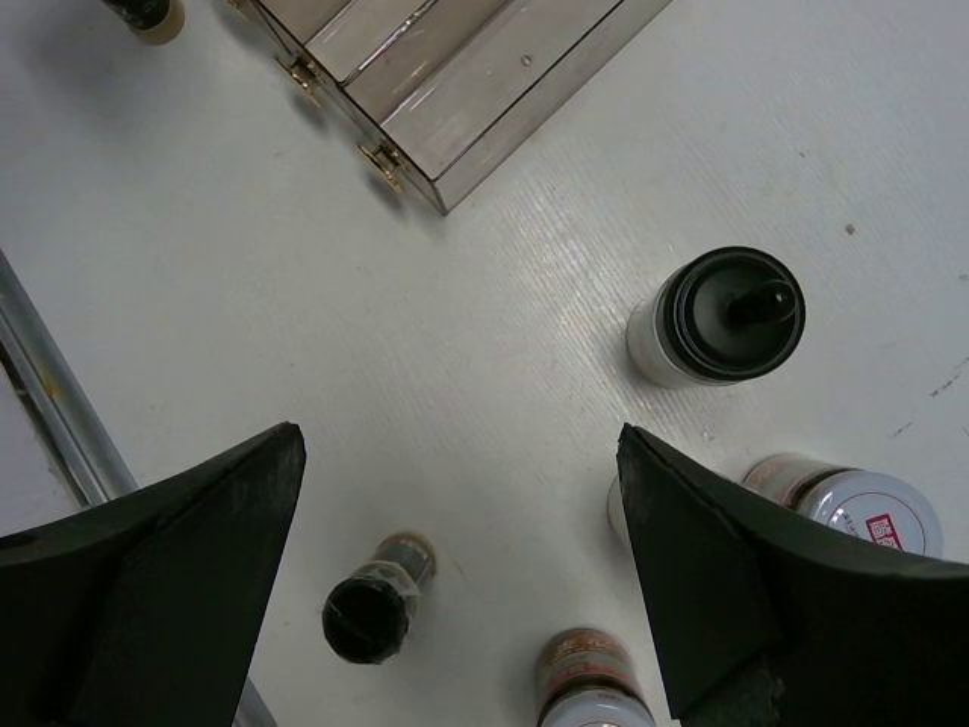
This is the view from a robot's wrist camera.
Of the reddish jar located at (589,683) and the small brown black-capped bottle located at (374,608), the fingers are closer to the small brown black-capped bottle.
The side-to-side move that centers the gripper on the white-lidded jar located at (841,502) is 17.1 cm to the right.
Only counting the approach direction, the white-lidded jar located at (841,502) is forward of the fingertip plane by 4.5 cm.
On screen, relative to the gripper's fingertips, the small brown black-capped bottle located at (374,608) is lower.
